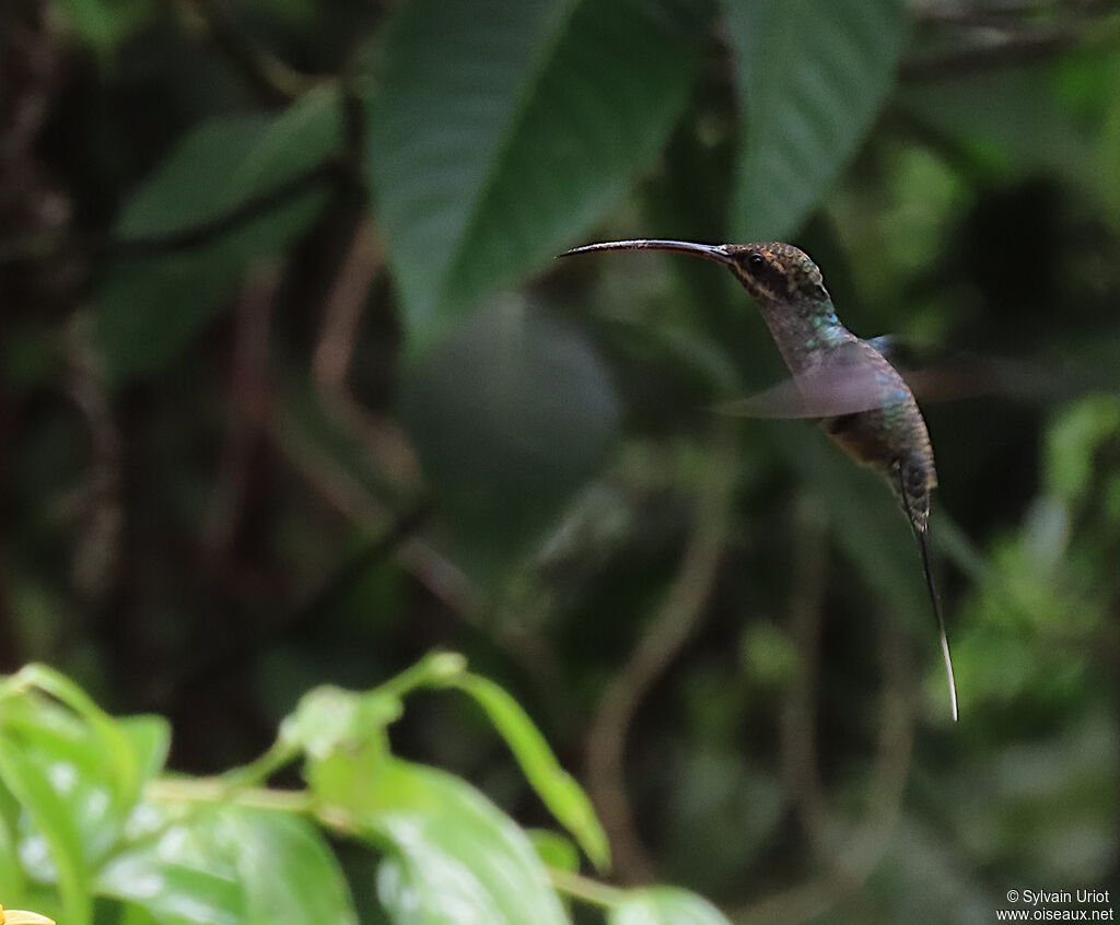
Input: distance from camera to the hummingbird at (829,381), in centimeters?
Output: roughly 46.8 centimeters
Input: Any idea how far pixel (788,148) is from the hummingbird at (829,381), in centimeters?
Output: roughly 18.8 centimeters
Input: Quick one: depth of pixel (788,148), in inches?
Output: roughly 25.1 inches
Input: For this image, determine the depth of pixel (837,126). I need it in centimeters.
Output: roughly 65.5 centimeters
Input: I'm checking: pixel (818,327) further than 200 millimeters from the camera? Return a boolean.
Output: true
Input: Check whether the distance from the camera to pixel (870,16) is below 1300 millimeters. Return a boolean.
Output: true
